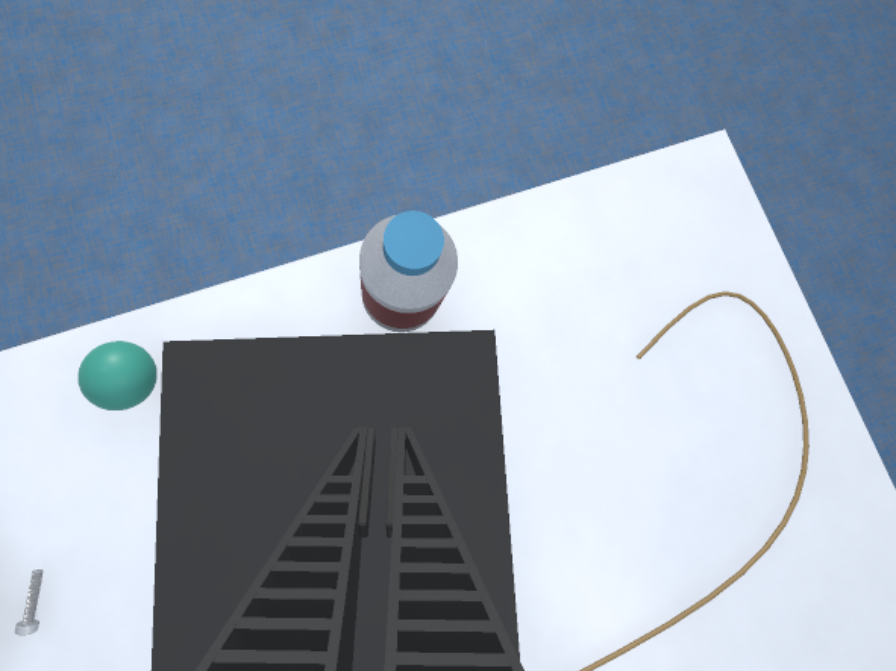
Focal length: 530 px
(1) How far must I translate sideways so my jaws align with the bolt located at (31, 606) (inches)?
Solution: 8.6in to the left
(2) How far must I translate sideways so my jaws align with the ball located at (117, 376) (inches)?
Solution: 6.5in to the left
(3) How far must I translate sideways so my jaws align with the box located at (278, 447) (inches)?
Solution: 2.5in to the left
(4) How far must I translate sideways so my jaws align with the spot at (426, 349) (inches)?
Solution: 0.5in to the right
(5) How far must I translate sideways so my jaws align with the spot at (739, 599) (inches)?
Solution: 8.8in to the right
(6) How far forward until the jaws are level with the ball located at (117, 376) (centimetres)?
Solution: 12.8cm
